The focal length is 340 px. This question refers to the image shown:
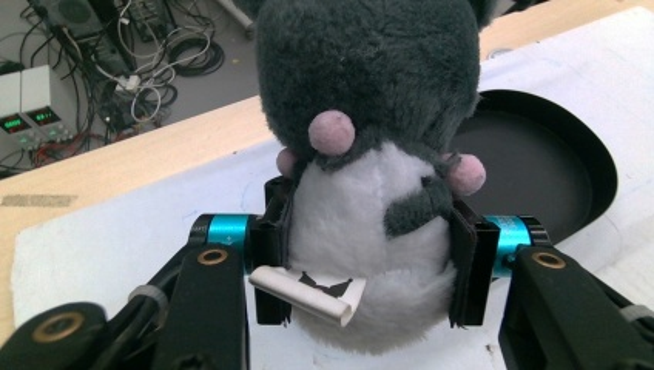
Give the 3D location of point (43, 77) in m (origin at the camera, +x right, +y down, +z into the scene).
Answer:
(-0.942, -0.357, 1.104)

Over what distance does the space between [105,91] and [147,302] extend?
149.6 centimetres

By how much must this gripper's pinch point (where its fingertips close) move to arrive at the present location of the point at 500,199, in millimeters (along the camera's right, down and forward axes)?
(147, 6, 188)

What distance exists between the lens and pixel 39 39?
4.536 ft

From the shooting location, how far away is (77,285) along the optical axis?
255 mm

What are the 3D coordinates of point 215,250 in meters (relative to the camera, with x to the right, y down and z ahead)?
(-0.025, 0.015, 0.075)

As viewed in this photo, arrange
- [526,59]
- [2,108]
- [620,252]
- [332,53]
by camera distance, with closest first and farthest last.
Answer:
[332,53], [620,252], [526,59], [2,108]

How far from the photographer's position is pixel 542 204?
0.300 metres

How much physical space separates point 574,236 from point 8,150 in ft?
5.015

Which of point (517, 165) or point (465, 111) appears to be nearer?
point (465, 111)

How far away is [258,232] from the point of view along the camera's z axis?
76mm

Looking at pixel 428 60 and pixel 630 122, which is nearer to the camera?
pixel 428 60

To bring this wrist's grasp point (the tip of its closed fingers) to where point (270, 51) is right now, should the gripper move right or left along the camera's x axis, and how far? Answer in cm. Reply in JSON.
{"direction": "left", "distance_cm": 2.1}

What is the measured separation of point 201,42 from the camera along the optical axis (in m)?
1.445

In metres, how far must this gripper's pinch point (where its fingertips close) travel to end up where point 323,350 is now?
0.164

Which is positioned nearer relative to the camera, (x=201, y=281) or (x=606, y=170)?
(x=201, y=281)

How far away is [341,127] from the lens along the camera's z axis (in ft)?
0.194

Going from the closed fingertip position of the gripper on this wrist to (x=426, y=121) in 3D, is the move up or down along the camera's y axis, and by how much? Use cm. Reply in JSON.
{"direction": "up", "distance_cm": 2.0}

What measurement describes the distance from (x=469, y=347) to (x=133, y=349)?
0.797ft

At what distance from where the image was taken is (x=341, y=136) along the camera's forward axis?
59 millimetres

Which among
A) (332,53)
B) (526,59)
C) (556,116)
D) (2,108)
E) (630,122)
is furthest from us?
(2,108)

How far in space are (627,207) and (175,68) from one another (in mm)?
1466

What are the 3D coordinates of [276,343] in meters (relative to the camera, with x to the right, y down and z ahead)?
(-0.036, 0.112, 0.237)

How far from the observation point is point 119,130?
1187mm

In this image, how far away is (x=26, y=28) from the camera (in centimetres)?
141.1

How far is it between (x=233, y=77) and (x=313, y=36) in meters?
1.398

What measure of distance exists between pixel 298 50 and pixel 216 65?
4.810 ft
